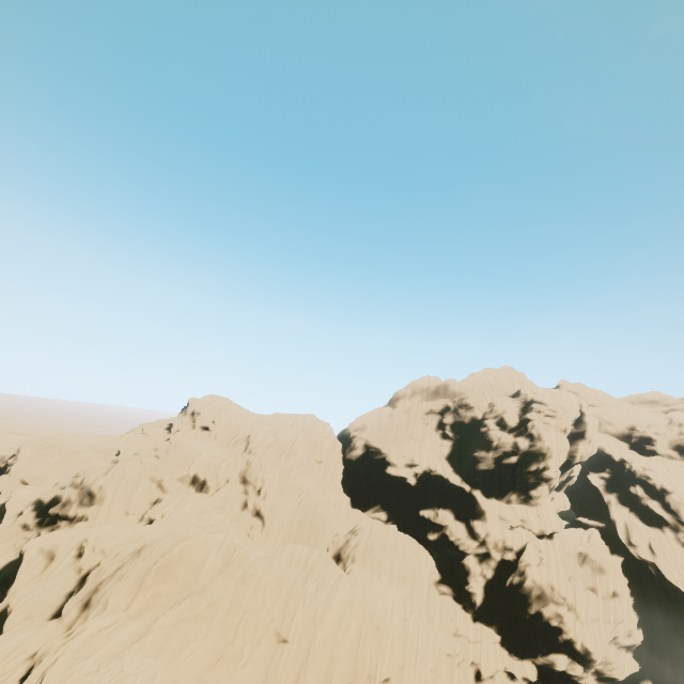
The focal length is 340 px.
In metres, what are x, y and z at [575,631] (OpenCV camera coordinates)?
(29.04, 35.95, 42.53)

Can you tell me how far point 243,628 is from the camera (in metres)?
27.7

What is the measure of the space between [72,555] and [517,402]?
6337 centimetres

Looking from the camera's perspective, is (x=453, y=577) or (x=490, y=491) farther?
(x=490, y=491)

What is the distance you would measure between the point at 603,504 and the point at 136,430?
91.3 m

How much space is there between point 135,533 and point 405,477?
39.9m

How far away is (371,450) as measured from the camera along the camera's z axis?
61.7 meters

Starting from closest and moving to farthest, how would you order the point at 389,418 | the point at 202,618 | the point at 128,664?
the point at 128,664
the point at 202,618
the point at 389,418

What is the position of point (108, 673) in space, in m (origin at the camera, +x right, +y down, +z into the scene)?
(-13.45, 19.12, 19.70)

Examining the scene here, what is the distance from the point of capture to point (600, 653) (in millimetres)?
41906

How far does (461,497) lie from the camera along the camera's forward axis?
176 feet

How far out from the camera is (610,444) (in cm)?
6669

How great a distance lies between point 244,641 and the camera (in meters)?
27.3

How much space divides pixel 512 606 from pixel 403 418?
31.7 metres

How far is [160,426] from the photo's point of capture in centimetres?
5991

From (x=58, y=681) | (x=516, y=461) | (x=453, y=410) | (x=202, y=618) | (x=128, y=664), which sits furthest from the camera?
(x=453, y=410)

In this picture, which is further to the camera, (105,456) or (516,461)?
(105,456)

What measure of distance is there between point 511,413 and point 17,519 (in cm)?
7225

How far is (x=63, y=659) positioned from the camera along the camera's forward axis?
1959 centimetres

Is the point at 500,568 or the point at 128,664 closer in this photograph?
the point at 128,664

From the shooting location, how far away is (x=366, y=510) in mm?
59500

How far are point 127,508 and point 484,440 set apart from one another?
51.8 m

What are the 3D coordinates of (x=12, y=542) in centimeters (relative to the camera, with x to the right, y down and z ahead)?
(-4058, 2466, 4209)
